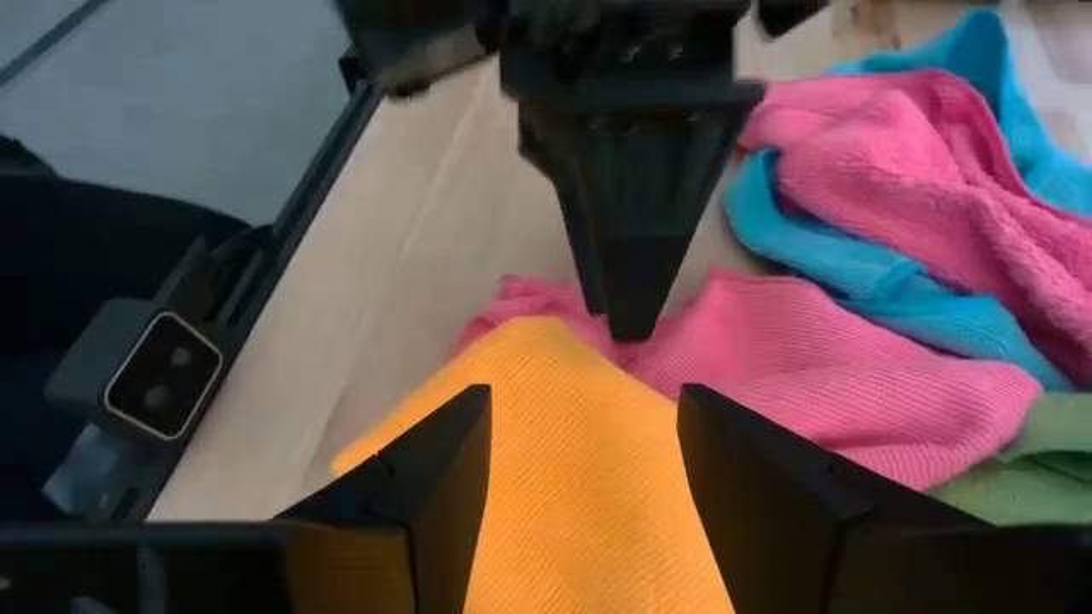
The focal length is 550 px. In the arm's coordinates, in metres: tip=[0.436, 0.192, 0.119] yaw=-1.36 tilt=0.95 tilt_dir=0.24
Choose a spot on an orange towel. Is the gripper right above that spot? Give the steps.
Orange towel: pixel (592, 546)
Going straight down, the gripper lands at: (581, 514)
Gap right in the picture ≈ 0.003 m
Gap up in the picture ≈ -0.009 m
Picture right, in the arm's axes = (cos(yaw), sin(yaw)) = (cos(-1.36), sin(-1.36)) = (0.209, -0.978)
Picture up, in the arm's axes = (-sin(yaw), cos(yaw)) = (0.978, 0.209)
Move = gap right × picture right + gap up × picture up = 0.003 × (0.209, -0.978) + (-0.009) × (0.978, 0.209) = (-0.008, -0.005) m
New position = tip + move = (0.436, 0.192) + (-0.008, -0.005) = (0.428, 0.187) m
Distance to move = √((-0.008)² + (-0.005)²) = 0.009 m
Lined up (within 0.02 m)? 0.009 < 0.02, so yes
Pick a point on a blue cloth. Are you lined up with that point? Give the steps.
Blue cloth: pixel (881, 283)
Going straight down, the gripper lands at: (581, 514)
Gap right in the picture ≈ 0.128 m
Gap up in the picture ≈ 0.092 m
Picture right, in the arm's axes = (cos(yaw), sin(yaw)) = (cos(-1.36), sin(-1.36)) = (0.209, -0.978)
Picture up, in the arm's axes = (-sin(yaw), cos(yaw)) = (0.978, 0.209)
Move = gap right × picture right + gap up × picture up = 0.128 × (0.209, -0.978) + 0.092 × (0.978, 0.209) = (0.117, -0.106) m
New position = tip + move = (0.436, 0.192) + (0.117, -0.106) = (0.553, 0.086) m
Distance to move = √(0.117² + (-0.106)²) = 0.158 m
Lined up (within 0.02 m)? 0.158 ≥ 0.02, so no
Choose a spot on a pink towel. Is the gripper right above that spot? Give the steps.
Pink towel: pixel (896, 169)
Going straight down, the gripper lands at: (581, 514)
Gap right in the picture ≈ 0.149 m
Gap up in the picture ≈ 0.149 m
Picture right, in the arm's axes = (cos(yaw), sin(yaw)) = (cos(-1.36), sin(-1.36)) = (0.209, -0.978)
Picture up, in the arm's axes = (-sin(yaw), cos(yaw)) = (0.978, 0.209)
Move = gap right × picture right + gap up × picture up = 0.149 × (0.209, -0.978) + 0.149 × (0.978, 0.209) = (0.177, -0.115) m
New position = tip + move = (0.436, 0.192) + (0.177, -0.115) = (0.613, 0.077) m
Distance to move = √(0.177² + (-0.115)²) = 0.211 m
Lined up (within 0.02 m)? 0.211 ≥ 0.02, so no
